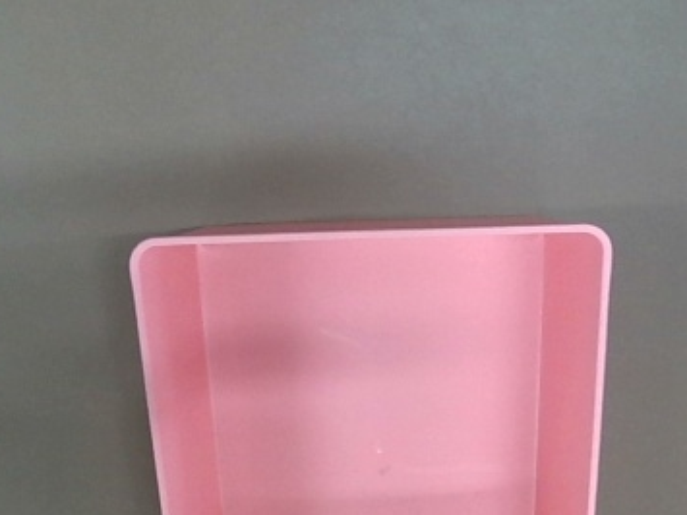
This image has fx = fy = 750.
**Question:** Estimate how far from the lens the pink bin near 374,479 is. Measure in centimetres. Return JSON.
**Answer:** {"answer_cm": 50.3}

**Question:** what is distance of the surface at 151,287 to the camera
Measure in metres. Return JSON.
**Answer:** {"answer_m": 0.398}

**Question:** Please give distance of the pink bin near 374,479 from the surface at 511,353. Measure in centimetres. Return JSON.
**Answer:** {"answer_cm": 12.8}

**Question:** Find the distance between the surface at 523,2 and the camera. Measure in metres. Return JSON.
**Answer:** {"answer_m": 0.445}

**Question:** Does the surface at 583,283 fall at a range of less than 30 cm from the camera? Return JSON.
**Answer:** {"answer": false}

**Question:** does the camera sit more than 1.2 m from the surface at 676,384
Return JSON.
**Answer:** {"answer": false}

